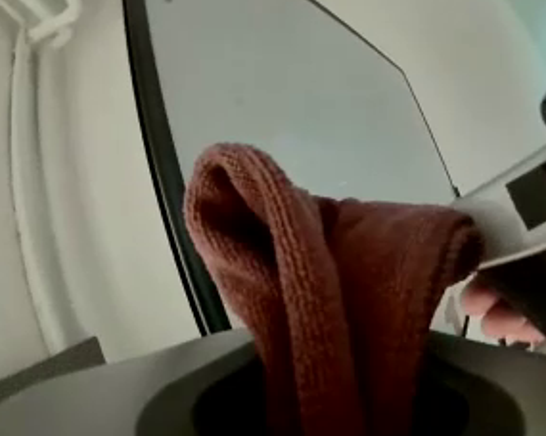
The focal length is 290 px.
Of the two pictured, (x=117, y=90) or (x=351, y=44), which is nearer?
(x=351, y=44)

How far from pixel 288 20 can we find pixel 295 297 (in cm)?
52.1

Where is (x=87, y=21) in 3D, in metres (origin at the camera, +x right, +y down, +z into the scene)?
(-1.411, -1.363, 1.675)

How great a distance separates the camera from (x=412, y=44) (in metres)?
1.338

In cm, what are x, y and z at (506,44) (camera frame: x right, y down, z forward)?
(138.1, -101.9, 119.1)

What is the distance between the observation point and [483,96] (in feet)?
4.114

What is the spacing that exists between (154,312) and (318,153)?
1.499 m

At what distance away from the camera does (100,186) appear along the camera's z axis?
1602 mm

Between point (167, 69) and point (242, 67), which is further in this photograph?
point (242, 67)

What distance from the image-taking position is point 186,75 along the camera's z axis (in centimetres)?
25.1

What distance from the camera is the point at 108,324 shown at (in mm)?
1569

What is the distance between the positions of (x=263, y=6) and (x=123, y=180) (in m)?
1.459

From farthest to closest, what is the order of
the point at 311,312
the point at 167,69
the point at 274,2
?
the point at 274,2 > the point at 167,69 > the point at 311,312

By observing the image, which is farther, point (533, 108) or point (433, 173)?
point (533, 108)

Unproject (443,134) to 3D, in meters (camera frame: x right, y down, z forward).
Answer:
(0.901, -0.432, 1.322)

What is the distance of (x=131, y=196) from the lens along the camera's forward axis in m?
1.572

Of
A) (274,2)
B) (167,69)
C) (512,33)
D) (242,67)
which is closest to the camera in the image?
(167,69)

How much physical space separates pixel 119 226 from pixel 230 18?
152.8cm

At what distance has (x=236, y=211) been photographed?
0.085m

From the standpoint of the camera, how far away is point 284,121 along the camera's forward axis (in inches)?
13.52

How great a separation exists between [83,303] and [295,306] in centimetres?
183.4

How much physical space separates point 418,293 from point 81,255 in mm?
1872

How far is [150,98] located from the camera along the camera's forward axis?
0.219 m
